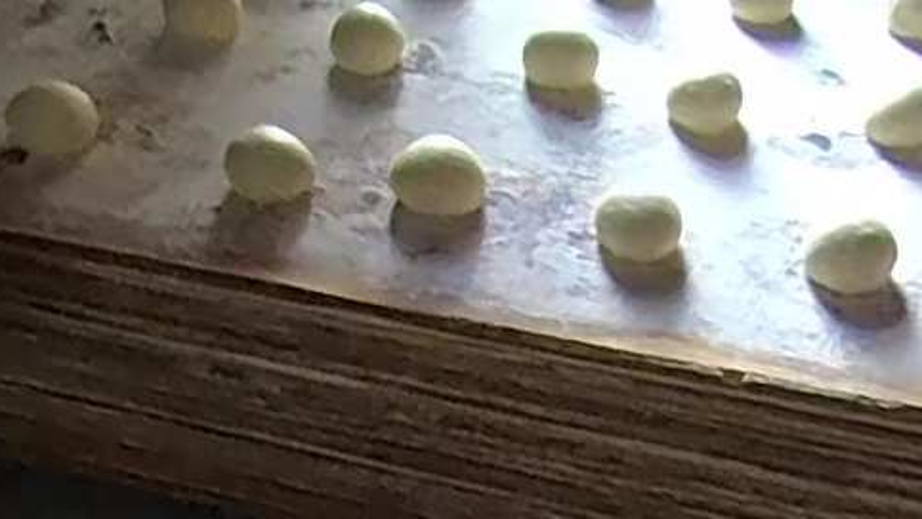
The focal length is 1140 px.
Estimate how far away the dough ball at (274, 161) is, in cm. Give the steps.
Edge pixels: (223, 165), (314, 165)
True span ≈ 3.6 cm
Span in the image = 314 - 223 = 91 px
Distance = focal length × true span / span in the image = 1140 × 3.6 / 91 = 45.1 cm
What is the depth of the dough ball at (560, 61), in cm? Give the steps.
Edge pixels: (521, 59), (599, 59)
True span ≈ 3.4 cm
Span in the image = 599 - 521 = 78 px
Distance = focal length × true span / span in the image = 1140 × 3.4 / 78 = 49.7 cm
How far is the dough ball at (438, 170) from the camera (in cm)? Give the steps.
Edge pixels: (389, 177), (486, 177)
True span ≈ 3.8 cm
Span in the image = 486 - 389 = 97 px
Distance = focal length × true span / span in the image = 1140 × 3.8 / 97 = 44.7 cm
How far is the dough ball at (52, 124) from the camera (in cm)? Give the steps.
Edge pixels: (4, 119), (99, 119)
True span ≈ 3.8 cm
Span in the image = 99 - 4 = 95 px
Distance = focal length × true span / span in the image = 1140 × 3.8 / 95 = 45.6 cm
